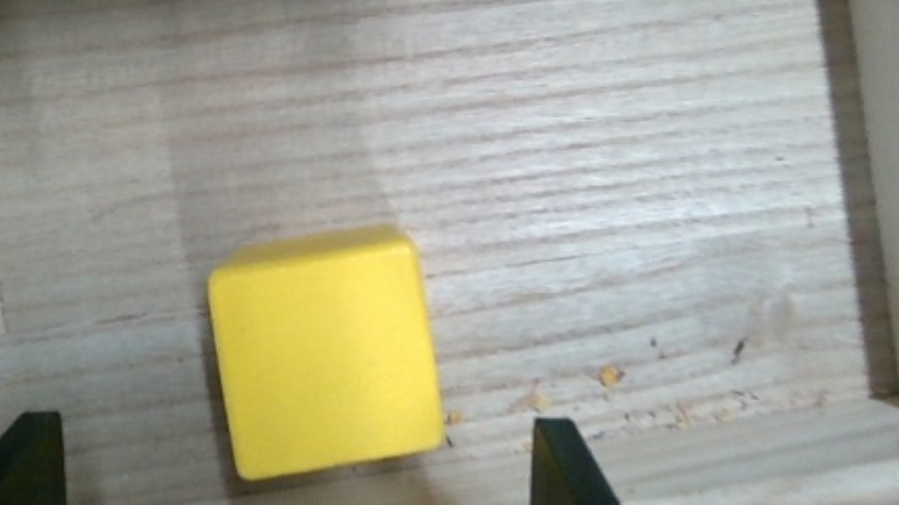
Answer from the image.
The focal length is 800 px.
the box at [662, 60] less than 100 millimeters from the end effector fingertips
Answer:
no
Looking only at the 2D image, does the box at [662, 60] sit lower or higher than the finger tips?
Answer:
higher
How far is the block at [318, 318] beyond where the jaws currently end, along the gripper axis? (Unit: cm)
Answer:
2.2 centimeters
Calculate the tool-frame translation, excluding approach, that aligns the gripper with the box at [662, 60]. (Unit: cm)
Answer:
10.1 centimeters to the right, 7.7 centimeters up
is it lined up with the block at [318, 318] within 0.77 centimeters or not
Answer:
no
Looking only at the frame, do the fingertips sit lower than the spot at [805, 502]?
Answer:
no
